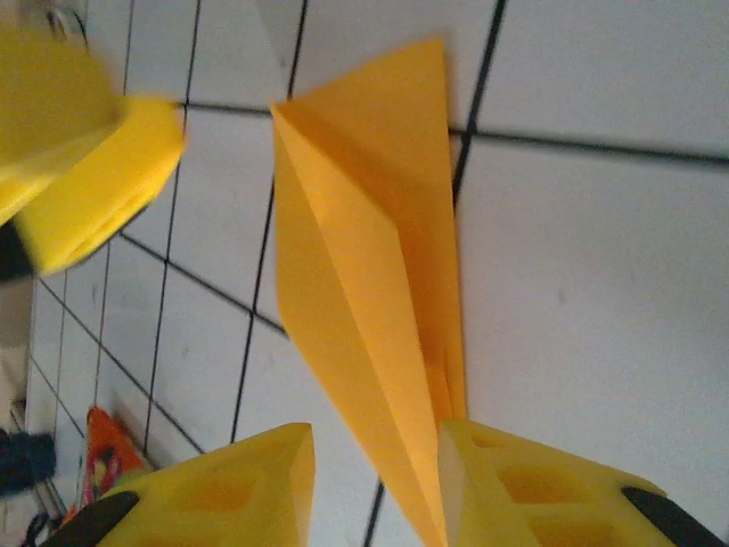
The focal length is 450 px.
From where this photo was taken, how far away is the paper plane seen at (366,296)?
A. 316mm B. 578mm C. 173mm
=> C
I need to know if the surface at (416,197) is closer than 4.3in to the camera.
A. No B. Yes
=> A
